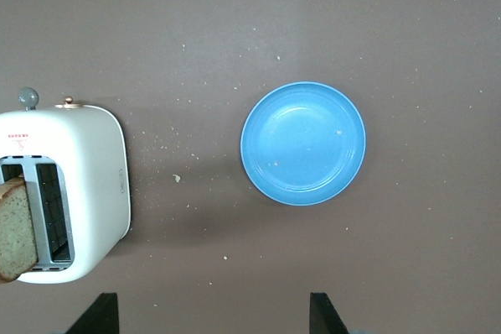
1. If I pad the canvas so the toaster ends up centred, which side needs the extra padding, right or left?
left
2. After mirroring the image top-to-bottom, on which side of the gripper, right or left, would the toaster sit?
left
